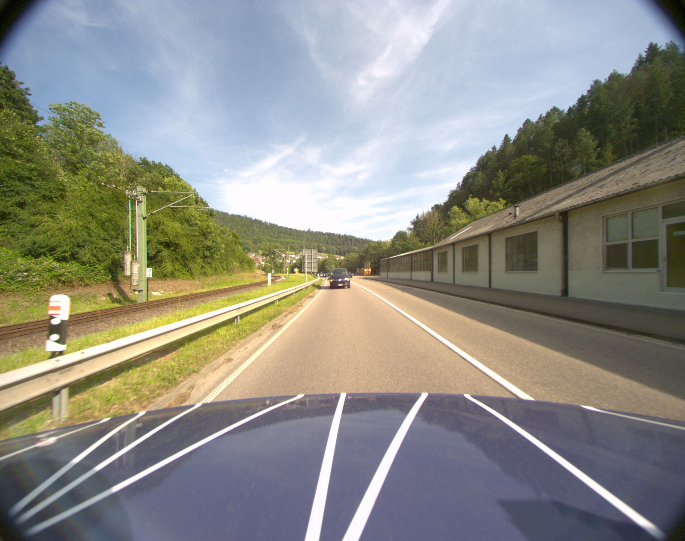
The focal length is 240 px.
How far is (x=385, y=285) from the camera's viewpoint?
24945 mm

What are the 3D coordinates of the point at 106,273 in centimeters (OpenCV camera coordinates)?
(-2008, 3, 2034)

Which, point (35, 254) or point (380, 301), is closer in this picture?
point (380, 301)

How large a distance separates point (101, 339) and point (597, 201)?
16501 mm

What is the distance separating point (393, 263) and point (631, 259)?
34.2 meters

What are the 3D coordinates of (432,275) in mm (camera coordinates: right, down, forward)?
(9818, 253, 26619)

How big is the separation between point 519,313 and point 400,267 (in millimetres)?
30059

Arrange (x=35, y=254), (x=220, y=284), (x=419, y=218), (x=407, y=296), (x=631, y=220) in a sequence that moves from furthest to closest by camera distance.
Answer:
(x=419, y=218)
(x=220, y=284)
(x=35, y=254)
(x=407, y=296)
(x=631, y=220)

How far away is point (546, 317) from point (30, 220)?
3262 cm

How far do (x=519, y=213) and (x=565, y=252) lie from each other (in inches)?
179

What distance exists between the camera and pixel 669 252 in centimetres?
708

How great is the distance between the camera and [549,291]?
11.1 m

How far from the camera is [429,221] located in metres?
61.8

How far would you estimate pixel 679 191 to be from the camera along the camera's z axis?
22.0ft

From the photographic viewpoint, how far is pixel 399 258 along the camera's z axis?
128 feet

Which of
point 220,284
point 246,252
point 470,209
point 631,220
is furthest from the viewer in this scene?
point 246,252

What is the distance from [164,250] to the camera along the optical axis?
1008 inches

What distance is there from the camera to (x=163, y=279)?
27063 mm

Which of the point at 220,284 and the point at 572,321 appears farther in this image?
the point at 220,284

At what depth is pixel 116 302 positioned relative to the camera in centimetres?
1749

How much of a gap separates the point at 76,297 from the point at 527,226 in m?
27.7

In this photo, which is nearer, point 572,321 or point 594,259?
point 572,321

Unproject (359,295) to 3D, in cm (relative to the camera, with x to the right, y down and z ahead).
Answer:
(109, 153, 1668)
